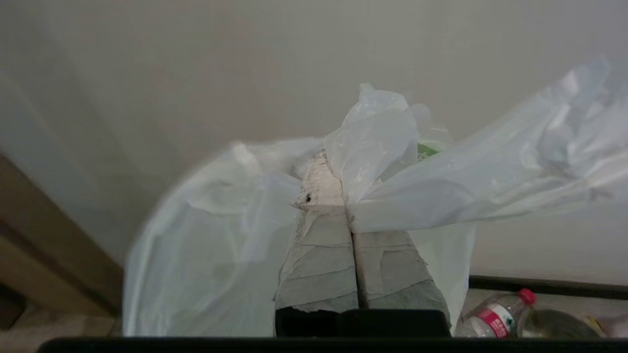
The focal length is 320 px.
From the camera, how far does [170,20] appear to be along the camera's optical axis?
0.390m

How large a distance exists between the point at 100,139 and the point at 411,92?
0.533 m

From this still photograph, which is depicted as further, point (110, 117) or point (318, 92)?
point (110, 117)

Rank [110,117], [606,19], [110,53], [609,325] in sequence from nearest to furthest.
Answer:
[606,19], [110,53], [110,117], [609,325]

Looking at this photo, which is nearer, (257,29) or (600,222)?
(257,29)

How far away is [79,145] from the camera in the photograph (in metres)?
0.575

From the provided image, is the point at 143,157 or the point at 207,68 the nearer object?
the point at 207,68

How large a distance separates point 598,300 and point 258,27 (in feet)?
3.151

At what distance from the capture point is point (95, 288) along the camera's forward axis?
689 mm

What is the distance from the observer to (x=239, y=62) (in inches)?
16.60

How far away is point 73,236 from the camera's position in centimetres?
62.2

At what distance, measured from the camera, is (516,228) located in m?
0.611

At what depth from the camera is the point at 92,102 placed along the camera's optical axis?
0.497m

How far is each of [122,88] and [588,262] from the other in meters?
0.960

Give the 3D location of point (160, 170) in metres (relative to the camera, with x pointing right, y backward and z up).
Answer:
(-0.297, -0.600, 0.013)

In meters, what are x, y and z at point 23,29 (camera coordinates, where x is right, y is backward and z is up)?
(-0.392, -0.420, 0.198)

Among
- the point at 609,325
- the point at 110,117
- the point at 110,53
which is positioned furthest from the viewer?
the point at 609,325

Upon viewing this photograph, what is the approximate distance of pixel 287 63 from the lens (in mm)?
414

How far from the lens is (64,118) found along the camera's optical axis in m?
0.531

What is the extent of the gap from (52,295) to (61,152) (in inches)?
13.65

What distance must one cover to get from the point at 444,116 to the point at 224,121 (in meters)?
0.329

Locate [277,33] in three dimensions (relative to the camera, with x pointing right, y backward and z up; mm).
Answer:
(-47, -388, 177)

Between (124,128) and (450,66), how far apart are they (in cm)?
51.3
